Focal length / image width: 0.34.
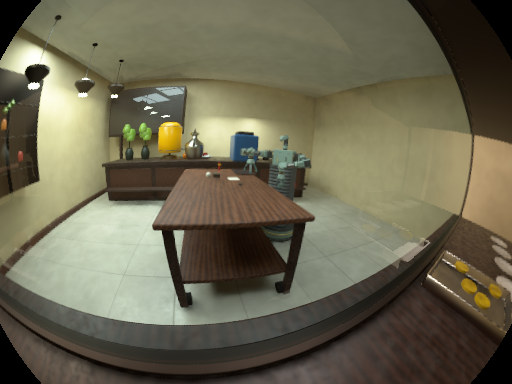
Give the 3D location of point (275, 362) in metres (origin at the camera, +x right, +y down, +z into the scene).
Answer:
(0.036, 0.317, 0.209)

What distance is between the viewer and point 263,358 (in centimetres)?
21.7

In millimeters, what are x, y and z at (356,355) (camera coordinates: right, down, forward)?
(226, 368, 216)

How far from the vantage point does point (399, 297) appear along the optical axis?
35.5 centimetres

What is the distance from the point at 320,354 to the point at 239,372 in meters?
0.180

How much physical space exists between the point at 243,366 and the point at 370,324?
34.3 centimetres

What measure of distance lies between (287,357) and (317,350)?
92 millimetres

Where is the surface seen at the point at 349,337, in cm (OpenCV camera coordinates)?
(22.7, 35.3, 27.1)

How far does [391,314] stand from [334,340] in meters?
0.226

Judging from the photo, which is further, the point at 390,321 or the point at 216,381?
the point at 390,321

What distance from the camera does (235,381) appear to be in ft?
0.601

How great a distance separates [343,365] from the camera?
20.0cm

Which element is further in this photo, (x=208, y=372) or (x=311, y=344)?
(x=311, y=344)

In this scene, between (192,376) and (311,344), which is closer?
(192,376)

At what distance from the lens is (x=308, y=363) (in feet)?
0.730

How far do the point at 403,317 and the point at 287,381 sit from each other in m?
0.381

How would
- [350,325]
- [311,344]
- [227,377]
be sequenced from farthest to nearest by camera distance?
[350,325]
[311,344]
[227,377]

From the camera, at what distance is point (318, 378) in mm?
182

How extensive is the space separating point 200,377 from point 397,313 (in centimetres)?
53.5

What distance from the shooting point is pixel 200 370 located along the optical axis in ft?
0.578

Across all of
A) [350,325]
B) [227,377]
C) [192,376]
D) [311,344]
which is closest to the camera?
[192,376]

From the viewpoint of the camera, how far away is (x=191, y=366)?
0.180m

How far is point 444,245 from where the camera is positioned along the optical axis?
1.919ft
